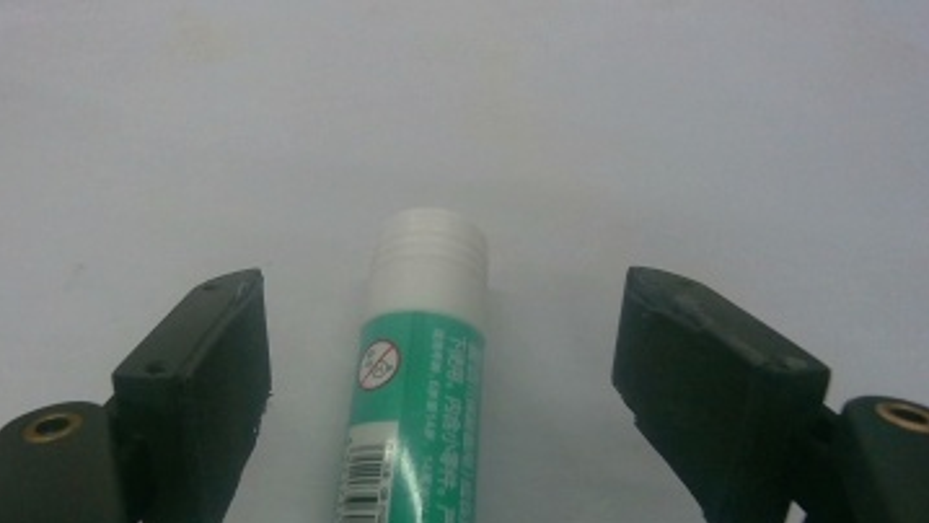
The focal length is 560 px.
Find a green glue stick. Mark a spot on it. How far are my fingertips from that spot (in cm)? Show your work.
Where the fingertips would meet: pixel (447, 354), depth ≈ 11.2 cm
Green glue stick: pixel (412, 428), depth ≈ 9.7 cm
Ahead = object depth − fingertip depth = 9.7 − 11.2 = -1.5 cm
Right of the fingertips ≈ -0.7 cm
Down from the fingertips ≈ 1.2 cm
Distance = √(ahead² + right² + down²) = √((-1.5)² + (-0.7)² + 1.2²) = 2.0 cm
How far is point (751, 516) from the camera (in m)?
0.08
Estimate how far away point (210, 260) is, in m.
0.15
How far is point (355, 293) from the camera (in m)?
0.14
